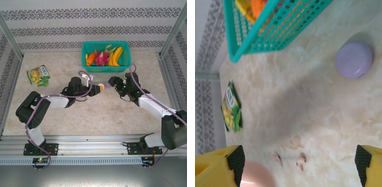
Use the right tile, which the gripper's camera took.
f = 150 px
- Grasp planning: width of the purple case @ (x=354, y=60)? [meters] Roughly is fine.
- Close to 0.05 m.
- How far off is the purple case @ (x=354, y=60) from whoever took this picture? [meters] Roughly is fine.
- I'd say 0.19 m.
